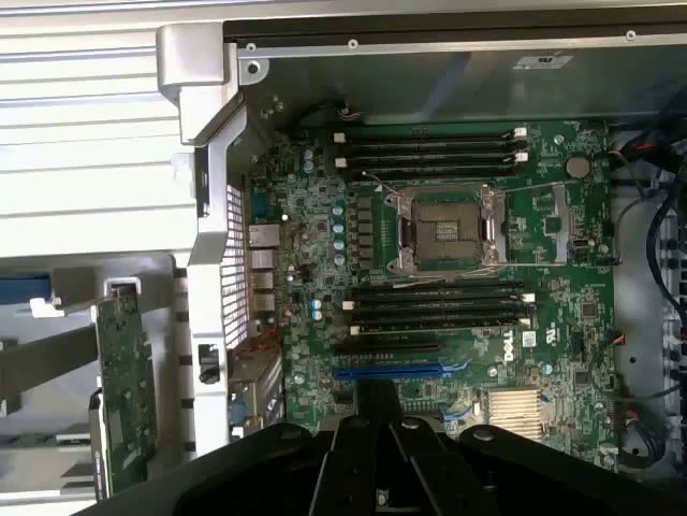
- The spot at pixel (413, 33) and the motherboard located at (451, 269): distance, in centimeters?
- 19.7 centimeters
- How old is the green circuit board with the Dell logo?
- Can't tell from the photo.
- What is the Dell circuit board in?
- An open metal computer case.
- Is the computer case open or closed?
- The case is open, with its insides exposed.
